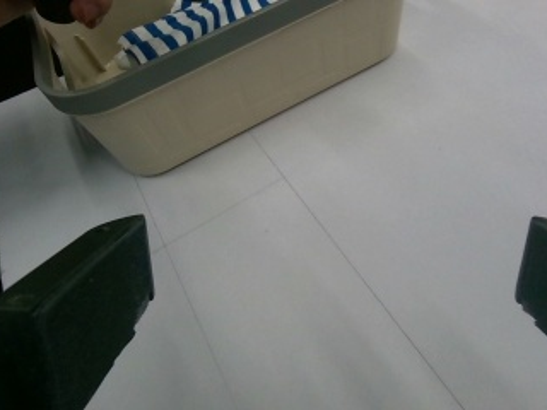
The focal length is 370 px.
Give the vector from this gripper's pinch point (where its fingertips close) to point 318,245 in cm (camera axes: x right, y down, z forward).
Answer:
(1.1, 1.8, 11.4)

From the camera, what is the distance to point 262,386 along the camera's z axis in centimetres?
18.9

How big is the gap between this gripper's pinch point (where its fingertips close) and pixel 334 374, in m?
0.109

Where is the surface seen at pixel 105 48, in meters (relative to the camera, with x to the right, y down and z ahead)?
(-0.160, -0.150, 0.365)

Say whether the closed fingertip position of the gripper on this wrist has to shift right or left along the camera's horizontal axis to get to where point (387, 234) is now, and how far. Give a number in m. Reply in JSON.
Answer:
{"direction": "right", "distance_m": 0.052}

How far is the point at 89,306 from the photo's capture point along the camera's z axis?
0.069 m

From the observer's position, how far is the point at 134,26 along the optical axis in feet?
1.192

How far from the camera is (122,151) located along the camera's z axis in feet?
0.838

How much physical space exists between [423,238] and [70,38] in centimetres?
33.9

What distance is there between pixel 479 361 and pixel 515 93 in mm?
195

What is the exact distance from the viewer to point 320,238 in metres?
0.228

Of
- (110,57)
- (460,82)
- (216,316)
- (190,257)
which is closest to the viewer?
(216,316)

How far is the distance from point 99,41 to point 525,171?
0.373 meters

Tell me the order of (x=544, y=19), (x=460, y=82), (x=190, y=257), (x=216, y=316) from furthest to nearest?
(x=544, y=19)
(x=460, y=82)
(x=190, y=257)
(x=216, y=316)

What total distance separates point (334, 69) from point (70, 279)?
0.256m

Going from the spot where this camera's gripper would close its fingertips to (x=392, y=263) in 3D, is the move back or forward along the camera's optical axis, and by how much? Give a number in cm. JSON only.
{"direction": "forward", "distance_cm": 9.8}

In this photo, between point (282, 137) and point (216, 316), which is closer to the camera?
point (216, 316)

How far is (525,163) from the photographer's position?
0.225m

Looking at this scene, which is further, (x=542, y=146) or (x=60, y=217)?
(x=60, y=217)

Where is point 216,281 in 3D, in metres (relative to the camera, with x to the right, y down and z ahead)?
(-0.034, 0.046, 0.228)

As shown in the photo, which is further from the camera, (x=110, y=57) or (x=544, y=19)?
(x=110, y=57)

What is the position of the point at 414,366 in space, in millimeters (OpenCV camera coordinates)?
(70, 80, 178)

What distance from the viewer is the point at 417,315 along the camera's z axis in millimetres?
191

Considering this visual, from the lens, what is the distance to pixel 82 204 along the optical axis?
0.285 m

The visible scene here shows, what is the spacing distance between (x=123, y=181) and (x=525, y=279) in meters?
0.270

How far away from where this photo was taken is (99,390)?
0.206 meters

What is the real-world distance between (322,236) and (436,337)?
0.084 meters
